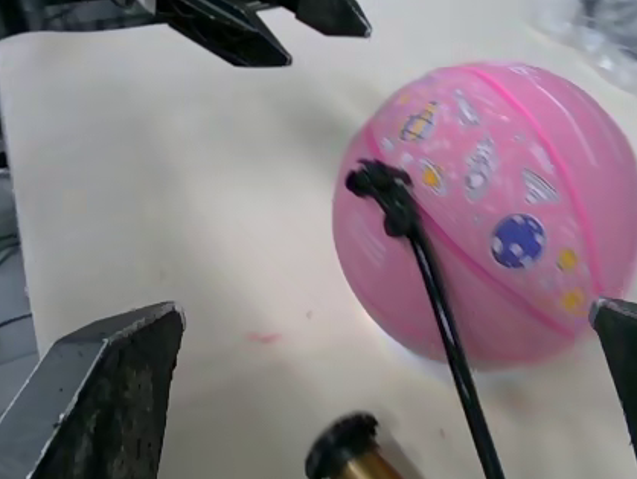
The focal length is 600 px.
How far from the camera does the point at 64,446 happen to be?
61 millimetres

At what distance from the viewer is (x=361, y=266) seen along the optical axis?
0.317m

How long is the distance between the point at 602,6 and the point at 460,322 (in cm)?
58.0

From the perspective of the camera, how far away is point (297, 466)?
31.4cm

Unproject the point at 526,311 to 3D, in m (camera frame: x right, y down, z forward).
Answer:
(0.098, 0.034, 0.278)

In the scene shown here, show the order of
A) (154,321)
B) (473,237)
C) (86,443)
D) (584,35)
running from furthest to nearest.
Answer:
1. (584,35)
2. (473,237)
3. (154,321)
4. (86,443)

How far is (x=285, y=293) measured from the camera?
1.343ft

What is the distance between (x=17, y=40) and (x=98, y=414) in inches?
28.85

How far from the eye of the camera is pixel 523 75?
0.295m

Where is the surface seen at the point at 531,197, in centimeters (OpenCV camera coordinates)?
(9.5, -1.9, 26.7)

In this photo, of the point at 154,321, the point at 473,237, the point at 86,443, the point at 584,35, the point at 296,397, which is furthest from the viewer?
the point at 584,35

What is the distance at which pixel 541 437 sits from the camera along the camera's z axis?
328 mm

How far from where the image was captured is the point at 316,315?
396 mm

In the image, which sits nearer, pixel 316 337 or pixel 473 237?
pixel 473 237

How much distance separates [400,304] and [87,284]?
0.732 ft

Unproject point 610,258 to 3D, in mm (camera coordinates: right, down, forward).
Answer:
(137, 9, 276)

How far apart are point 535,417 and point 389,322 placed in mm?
108

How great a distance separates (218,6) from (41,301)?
0.219 metres

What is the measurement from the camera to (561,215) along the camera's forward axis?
266mm

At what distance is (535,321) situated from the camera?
0.918 feet

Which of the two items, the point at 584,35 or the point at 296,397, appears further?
the point at 584,35

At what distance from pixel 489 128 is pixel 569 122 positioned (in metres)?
0.037

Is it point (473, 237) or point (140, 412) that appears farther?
point (473, 237)
